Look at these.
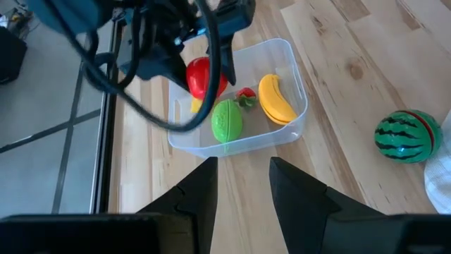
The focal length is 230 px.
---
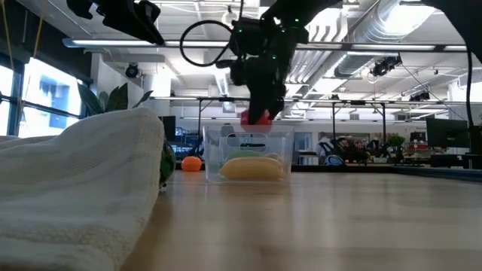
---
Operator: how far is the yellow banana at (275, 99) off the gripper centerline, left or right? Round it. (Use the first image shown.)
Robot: right 6 cm
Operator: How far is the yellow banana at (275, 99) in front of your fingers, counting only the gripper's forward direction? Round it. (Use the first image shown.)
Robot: roughly 24 cm
